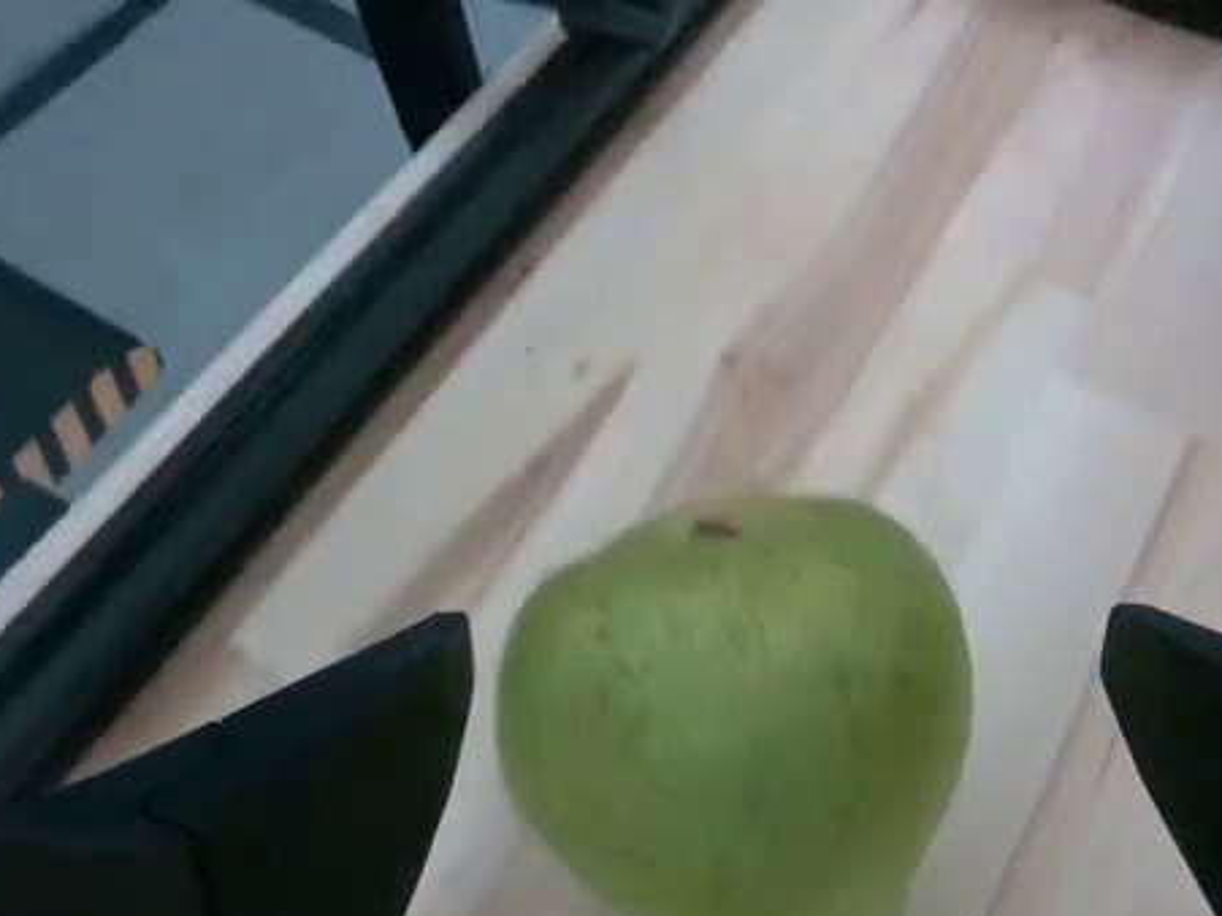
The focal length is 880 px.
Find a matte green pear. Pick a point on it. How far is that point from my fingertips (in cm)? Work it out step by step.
Where the fingertips would meet: at (788, 649), depth: about 11.0 cm
Matte green pear: at (738, 665), depth: about 11.4 cm
Ahead = object depth - fingertip depth = 11.4 - 11.0 = 0.4 cm
Right of the fingertips: about -0.6 cm
Down from the fingertips: about 0.3 cm
Distance = sqrt(ahead^2 + right^2 + down^2) = sqrt(0.4^2 + (-0.6)^2 + 0.3^2) = 0.8 cm
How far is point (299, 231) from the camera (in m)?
1.266
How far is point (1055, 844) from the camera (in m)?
0.173
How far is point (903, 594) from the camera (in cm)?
12.4
